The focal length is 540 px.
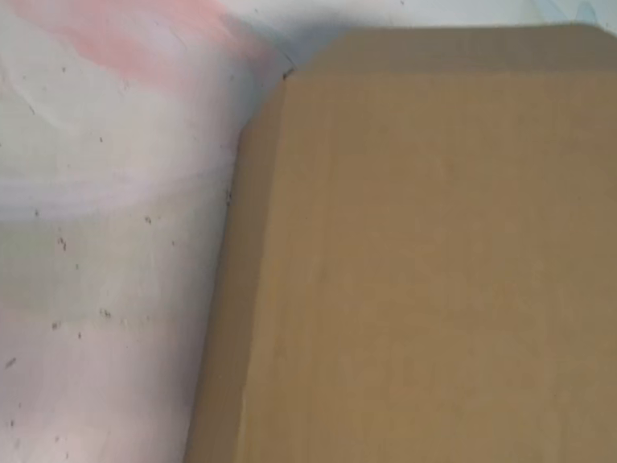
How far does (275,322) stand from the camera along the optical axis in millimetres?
203

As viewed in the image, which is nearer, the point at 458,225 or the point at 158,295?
the point at 458,225

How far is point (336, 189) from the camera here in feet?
0.754

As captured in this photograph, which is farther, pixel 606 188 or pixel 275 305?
pixel 606 188

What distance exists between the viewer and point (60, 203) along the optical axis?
0.230m

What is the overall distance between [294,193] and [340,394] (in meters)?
0.079

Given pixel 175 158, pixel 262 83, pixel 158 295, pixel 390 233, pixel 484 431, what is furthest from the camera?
pixel 262 83

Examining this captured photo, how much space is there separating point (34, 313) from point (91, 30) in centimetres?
14.2

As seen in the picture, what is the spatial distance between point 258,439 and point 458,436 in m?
0.066

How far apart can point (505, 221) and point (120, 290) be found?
0.160 meters

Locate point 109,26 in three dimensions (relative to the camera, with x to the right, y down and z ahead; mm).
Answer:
(-107, -100, 277)

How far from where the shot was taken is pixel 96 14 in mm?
275

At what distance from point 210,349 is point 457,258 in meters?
0.109

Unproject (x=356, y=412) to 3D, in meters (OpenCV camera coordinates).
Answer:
(0.015, 0.059, 0.189)

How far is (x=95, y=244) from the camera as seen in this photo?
0.233 metres

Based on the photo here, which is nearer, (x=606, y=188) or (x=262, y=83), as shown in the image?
(x=606, y=188)

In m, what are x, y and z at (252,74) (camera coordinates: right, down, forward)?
(-0.036, -0.085, 0.324)

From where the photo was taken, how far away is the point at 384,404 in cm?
19.1

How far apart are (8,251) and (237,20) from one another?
193 mm

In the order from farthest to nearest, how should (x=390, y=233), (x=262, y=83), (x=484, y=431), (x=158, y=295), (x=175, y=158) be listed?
1. (x=262, y=83)
2. (x=175, y=158)
3. (x=158, y=295)
4. (x=390, y=233)
5. (x=484, y=431)

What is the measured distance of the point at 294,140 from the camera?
242 mm

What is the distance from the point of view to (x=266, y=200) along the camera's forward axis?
0.232 meters

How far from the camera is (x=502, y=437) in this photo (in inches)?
7.39
